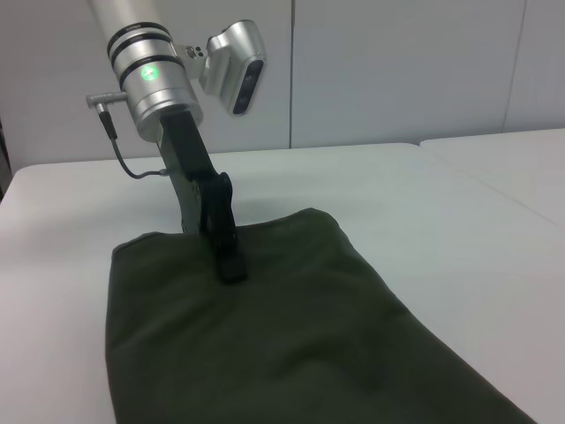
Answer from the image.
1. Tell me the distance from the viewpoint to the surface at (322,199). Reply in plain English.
65 cm.
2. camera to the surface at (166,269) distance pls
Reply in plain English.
46 cm.
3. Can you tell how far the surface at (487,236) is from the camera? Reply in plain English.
The surface at (487,236) sits about 56 cm away.
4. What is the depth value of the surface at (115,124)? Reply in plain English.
Close to 76 cm.
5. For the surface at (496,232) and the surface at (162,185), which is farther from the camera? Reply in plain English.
The surface at (162,185) is more distant.
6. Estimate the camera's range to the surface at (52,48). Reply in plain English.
It's 70 cm away.
